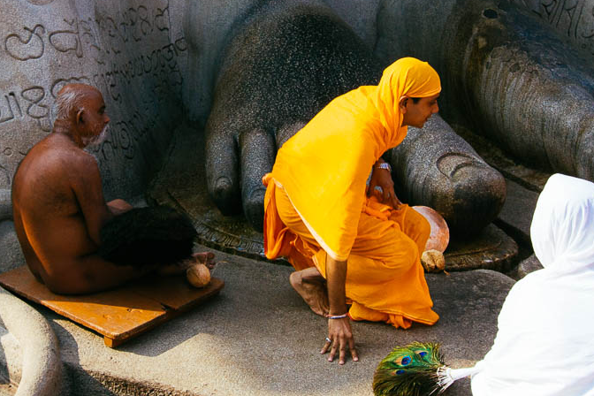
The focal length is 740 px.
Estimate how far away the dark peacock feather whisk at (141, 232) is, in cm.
291.0
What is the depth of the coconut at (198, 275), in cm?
309.4
